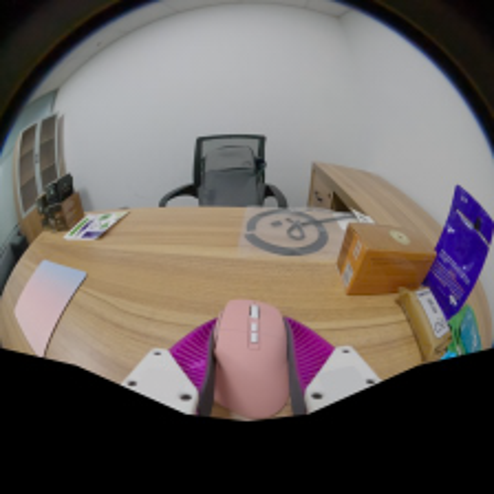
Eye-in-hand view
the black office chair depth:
0.93 meters.
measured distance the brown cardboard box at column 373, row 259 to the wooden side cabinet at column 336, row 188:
0.57 meters.
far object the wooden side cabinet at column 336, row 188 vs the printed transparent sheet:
The wooden side cabinet.
